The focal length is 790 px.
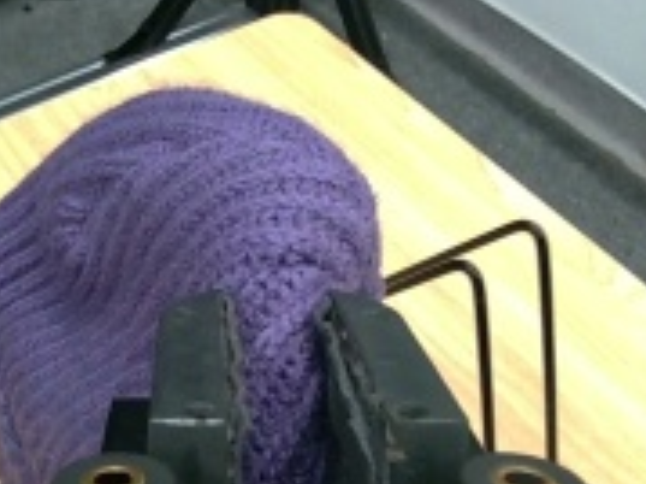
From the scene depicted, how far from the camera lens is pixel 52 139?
1.529ft

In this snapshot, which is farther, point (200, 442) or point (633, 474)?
point (633, 474)

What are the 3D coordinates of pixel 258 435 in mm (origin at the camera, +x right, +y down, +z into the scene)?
(-8, 23, 92)

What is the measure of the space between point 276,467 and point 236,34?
50.3 cm

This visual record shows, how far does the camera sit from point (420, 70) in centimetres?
157.7

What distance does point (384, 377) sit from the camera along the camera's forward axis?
8.4cm

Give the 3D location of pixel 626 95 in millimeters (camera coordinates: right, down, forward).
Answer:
(519, -251, 1481)

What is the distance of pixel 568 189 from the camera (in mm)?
1413

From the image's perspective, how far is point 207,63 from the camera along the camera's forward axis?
1.755ft

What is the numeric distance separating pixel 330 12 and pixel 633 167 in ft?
2.274

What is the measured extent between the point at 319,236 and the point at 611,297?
1.220 feet

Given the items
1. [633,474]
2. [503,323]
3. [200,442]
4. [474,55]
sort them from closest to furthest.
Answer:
[200,442]
[633,474]
[503,323]
[474,55]

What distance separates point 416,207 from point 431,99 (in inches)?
42.77

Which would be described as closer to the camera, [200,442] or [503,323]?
[200,442]

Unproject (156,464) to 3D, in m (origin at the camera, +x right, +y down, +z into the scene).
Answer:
(-0.015, 0.020, 0.068)

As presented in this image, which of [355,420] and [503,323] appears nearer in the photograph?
[355,420]

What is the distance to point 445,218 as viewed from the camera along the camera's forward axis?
474mm

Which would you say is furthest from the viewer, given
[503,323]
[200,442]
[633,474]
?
[503,323]

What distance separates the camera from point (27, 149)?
45.7cm

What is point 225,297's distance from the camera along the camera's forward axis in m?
0.105

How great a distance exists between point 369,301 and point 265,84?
1.447ft

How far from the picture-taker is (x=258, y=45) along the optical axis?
557 millimetres

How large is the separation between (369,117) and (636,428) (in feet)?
0.798
